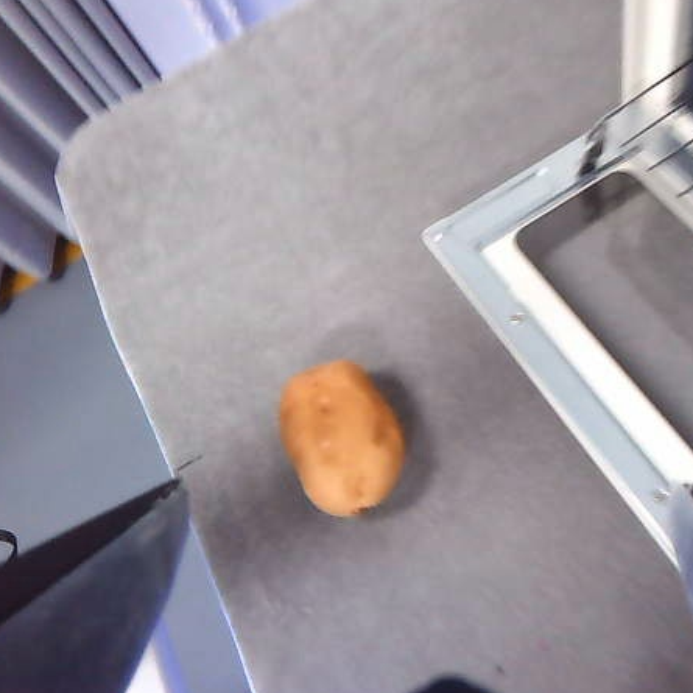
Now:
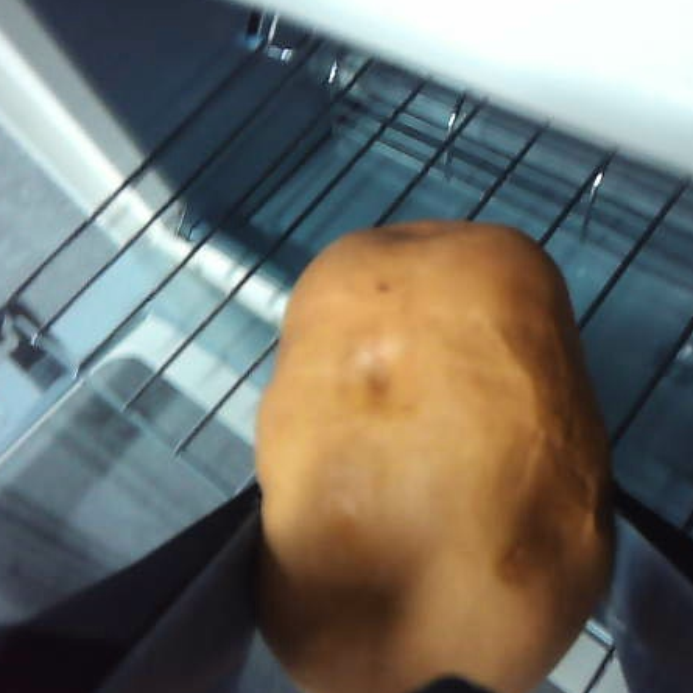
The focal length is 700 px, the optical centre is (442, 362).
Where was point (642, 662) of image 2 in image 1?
on the gripper
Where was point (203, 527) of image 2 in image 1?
on the gripper
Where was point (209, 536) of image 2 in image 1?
on the gripper
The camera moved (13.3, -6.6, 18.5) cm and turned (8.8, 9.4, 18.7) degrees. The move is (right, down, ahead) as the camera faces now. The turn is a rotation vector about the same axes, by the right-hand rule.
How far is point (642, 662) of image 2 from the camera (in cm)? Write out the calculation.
In image 1: it moves with the camera, so can't triangulate
Depth ≈ 11.0 cm
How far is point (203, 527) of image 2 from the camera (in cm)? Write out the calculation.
In image 1: it moves with the camera, so can't triangulate
Depth ≈ 10.6 cm
